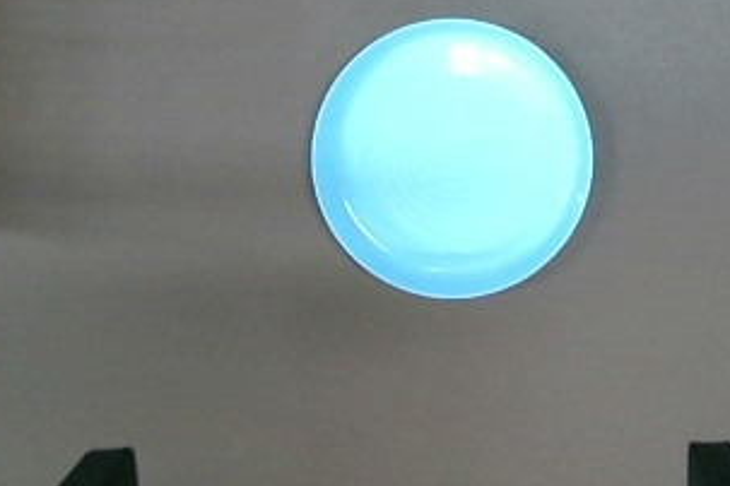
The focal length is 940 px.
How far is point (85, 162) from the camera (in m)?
0.634
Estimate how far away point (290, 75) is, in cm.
62.8
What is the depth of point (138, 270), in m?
0.638
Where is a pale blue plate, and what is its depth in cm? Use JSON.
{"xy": [451, 155], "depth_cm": 62.7}
